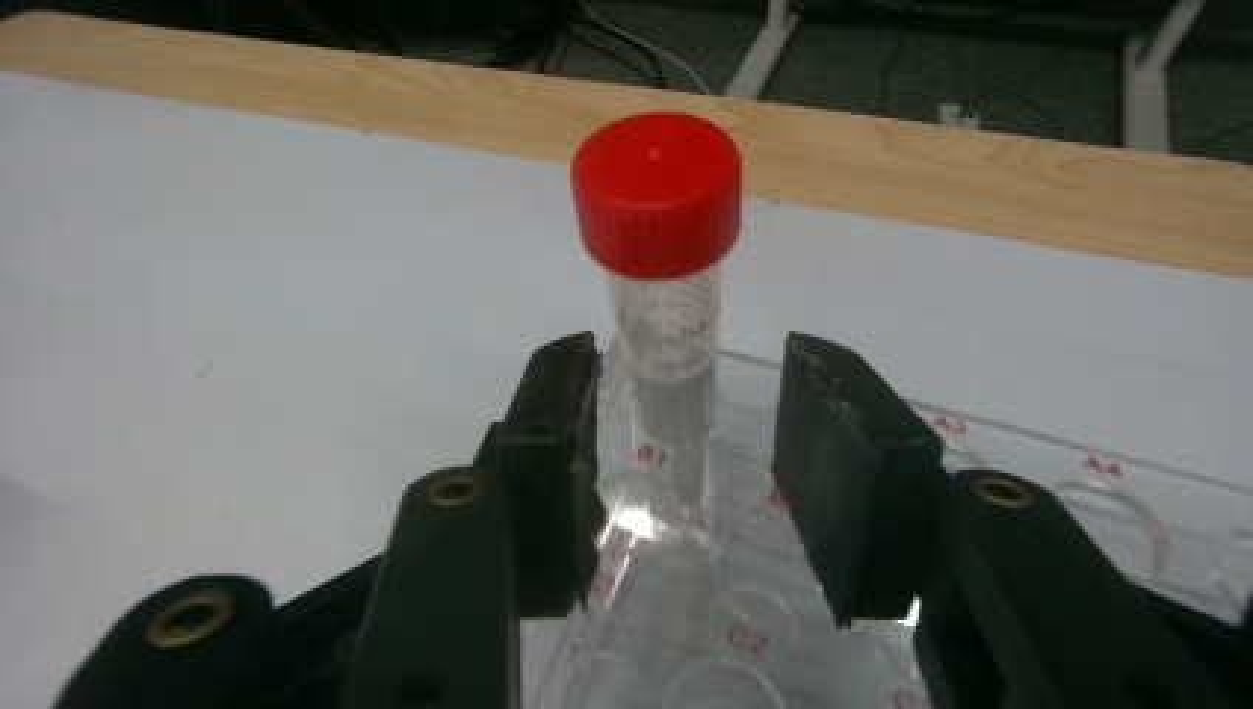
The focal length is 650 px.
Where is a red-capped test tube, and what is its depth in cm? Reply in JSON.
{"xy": [654, 175], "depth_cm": 7.4}
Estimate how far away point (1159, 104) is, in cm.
118.5
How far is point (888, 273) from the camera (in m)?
0.230
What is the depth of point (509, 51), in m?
1.526
